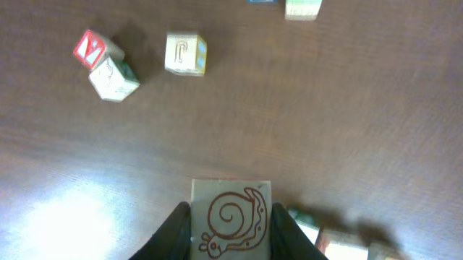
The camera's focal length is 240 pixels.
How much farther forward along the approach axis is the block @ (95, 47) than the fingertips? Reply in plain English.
For the fingertips to be even with the block @ (95, 47), the arm must advance 18.5 cm.

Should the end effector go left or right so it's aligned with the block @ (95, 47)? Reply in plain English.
From the hand's current position, the block @ (95, 47) is to the left.

